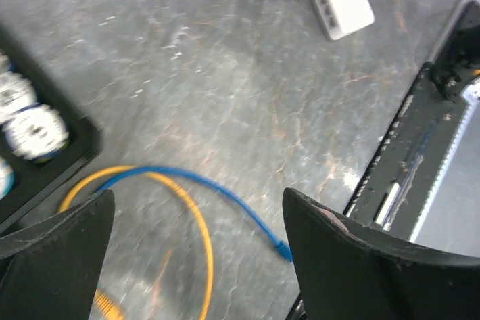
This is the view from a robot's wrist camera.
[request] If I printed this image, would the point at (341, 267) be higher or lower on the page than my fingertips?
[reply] lower
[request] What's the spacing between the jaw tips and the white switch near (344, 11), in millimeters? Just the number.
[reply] 360
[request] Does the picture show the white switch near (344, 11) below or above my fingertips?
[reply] above
